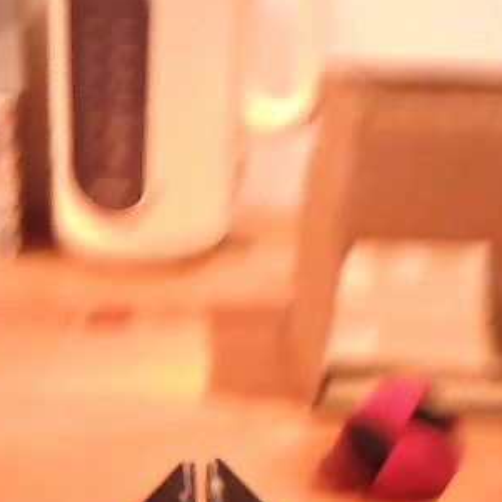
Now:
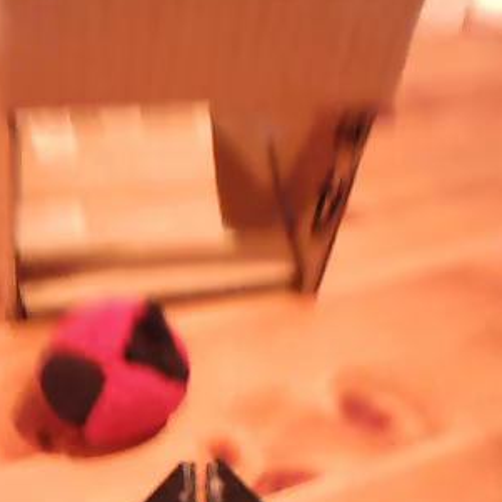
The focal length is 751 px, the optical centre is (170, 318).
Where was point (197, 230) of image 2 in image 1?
[473, 357]
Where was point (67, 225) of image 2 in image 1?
[365, 341]
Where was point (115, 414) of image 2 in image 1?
[404, 464]
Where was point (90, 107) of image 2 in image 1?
[399, 244]
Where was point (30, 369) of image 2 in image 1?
[331, 438]
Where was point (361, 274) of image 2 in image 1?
out of view
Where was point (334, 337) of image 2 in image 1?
out of view
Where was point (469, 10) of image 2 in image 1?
out of view
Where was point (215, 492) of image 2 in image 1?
on the gripper
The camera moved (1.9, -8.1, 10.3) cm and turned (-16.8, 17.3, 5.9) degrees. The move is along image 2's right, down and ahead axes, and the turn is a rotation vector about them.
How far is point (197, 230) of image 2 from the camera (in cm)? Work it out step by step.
Same point in image 1: (473, 357)
Lens distortion: small
Corrected for the turn = (473, 357) rotated by (16.8, -17.3, -5.9) degrees = (227, 118)
Disparity in y = 118 - 230 = -112 px
Pixels from centre = 118 - 318 = -200 px
Depth = (focal length * move down - pixels from centre * move ahead) / disparity = (751 * (-8.1) - (-200) * 10.3) / (-112) = (-6083.1 - (-2060)) / (-112) = -4023.1 / (-112) = 35.9 cm
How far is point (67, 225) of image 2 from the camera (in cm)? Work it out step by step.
Same point in image 1: (365, 341)
Lens distortion: small
Corrected for the turn = (365, 341) rotated by (16.8, -17.3, -5.9) degrees = (125, 109)
Disparity in y = 109 - 225 = -116 px
Pixels from centre = 109 - 318 = -209 px
Depth = (focal length * move down - pixels from centre * move ahead) / disparity = (751 * (-8.1) - (-209) * 10.3) / (-116) = (-6083.1 - (-2152.7)) / (-116) = -3930.4 / (-116) = 33.9 cm
